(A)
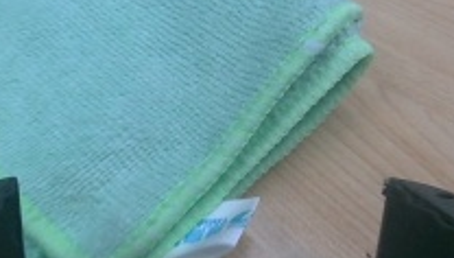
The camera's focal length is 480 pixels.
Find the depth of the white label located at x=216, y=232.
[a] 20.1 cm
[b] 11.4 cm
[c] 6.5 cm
b
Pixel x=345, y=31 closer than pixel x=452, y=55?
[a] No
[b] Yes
b
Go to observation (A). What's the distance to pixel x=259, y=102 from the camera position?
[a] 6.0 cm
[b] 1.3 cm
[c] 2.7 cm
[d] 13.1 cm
d
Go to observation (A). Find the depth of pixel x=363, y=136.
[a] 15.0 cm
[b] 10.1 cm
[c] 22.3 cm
a
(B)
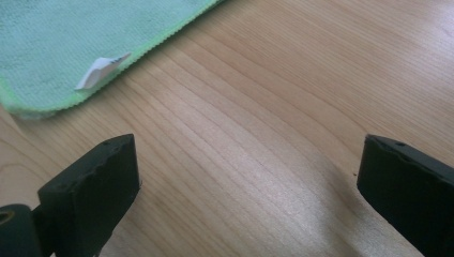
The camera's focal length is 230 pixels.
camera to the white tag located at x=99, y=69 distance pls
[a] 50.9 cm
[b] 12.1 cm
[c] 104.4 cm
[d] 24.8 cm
b
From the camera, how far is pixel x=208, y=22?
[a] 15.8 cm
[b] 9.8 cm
a
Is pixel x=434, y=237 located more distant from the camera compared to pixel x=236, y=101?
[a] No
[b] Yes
a
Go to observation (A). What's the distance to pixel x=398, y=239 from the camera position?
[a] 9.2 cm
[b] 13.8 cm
a
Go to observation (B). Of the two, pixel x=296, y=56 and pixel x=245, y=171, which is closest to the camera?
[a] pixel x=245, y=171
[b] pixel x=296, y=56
a
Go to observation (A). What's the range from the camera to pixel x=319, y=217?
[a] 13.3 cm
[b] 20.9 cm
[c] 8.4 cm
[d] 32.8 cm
a
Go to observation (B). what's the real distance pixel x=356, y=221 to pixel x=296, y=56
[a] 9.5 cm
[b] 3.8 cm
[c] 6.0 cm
a
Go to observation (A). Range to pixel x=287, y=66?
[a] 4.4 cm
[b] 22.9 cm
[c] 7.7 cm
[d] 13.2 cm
d
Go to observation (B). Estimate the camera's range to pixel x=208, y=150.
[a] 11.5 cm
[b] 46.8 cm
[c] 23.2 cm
a
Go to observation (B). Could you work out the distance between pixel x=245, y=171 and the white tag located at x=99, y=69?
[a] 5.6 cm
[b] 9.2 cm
b
